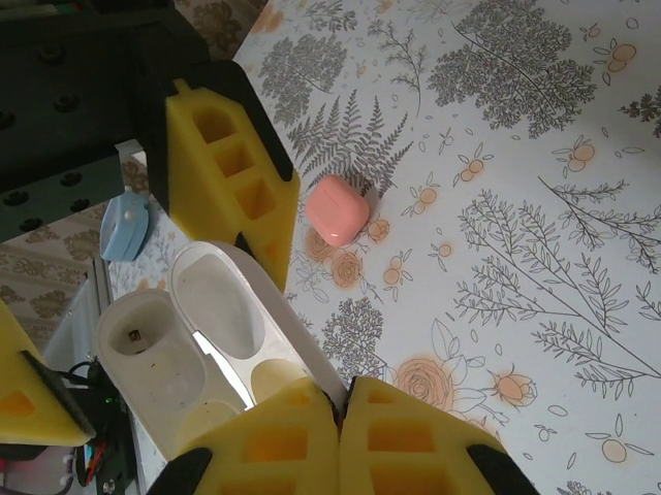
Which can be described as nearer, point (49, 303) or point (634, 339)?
point (634, 339)

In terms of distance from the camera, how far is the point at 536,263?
0.725ft

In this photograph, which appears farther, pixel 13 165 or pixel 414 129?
pixel 414 129

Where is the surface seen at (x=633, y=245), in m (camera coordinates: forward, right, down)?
(0.194, 0.146, -0.001)

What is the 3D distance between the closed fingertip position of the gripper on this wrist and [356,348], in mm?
195

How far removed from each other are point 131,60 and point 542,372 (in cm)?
22.1

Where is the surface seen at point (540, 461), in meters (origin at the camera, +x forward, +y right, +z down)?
(0.194, 0.101, 0.104)

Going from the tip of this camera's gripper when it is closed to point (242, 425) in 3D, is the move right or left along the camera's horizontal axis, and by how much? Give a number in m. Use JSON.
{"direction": "left", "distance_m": 0.017}

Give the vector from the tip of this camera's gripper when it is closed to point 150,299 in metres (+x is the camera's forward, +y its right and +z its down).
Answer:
(0.036, -0.060, -0.019)

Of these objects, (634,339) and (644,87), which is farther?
(644,87)

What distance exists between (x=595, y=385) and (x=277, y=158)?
7.16 inches

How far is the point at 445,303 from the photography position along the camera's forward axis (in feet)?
0.820

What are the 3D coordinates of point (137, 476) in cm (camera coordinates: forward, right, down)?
(41.9, -20.6, 24.2)

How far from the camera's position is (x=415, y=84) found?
1.042 ft

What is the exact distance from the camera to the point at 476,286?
24.0cm

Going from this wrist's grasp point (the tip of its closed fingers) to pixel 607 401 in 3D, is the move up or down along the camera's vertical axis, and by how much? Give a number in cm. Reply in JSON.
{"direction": "down", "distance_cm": 3.6}

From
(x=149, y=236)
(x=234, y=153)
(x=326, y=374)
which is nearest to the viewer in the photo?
(x=326, y=374)

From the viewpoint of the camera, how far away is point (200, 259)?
0.105m

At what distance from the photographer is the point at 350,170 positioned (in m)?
0.339

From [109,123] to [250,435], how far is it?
10.9cm

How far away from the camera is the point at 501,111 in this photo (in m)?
0.261

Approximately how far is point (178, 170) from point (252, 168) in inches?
0.99

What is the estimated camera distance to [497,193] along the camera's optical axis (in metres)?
0.247

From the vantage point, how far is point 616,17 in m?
0.229

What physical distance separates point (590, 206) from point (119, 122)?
0.221 metres

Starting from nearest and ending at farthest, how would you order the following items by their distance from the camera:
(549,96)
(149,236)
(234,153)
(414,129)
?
(234,153), (549,96), (414,129), (149,236)
